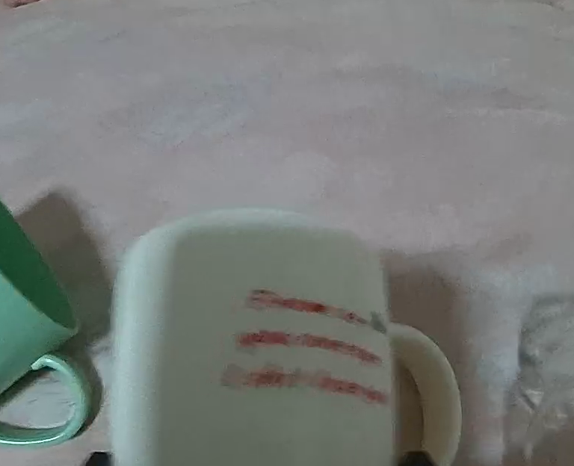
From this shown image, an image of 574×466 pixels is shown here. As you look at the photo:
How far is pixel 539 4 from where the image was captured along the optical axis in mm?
412

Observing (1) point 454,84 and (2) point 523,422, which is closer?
(2) point 523,422

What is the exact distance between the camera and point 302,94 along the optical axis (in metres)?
0.264

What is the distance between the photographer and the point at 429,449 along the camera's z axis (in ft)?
0.427

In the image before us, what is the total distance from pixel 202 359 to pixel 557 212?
0.201m

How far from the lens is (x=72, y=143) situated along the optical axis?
0.799ft

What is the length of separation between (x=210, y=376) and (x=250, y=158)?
158 millimetres

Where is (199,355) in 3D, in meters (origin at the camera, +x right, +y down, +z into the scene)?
(-0.017, 0.023, 0.085)

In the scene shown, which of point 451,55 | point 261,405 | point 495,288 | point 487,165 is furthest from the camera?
point 451,55

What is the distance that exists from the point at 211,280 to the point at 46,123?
0.765ft

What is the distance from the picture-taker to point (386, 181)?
0.707ft

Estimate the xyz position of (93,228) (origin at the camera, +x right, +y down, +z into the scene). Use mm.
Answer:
(-88, -5, 199)

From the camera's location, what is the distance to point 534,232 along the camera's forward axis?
0.648ft

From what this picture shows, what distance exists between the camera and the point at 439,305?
17.1 centimetres

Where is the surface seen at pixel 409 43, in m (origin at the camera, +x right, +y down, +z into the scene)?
(0.089, -0.143, 0.311)

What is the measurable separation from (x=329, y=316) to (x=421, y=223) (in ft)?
0.390

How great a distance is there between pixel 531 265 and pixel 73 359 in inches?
7.69

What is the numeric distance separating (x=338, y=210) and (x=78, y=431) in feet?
0.459

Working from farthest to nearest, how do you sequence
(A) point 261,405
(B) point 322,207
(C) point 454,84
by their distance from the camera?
(C) point 454,84, (B) point 322,207, (A) point 261,405

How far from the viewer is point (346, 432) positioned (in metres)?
0.084

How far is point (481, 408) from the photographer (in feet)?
0.470

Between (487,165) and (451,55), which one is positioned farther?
(451,55)

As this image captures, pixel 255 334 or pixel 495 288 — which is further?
pixel 495 288
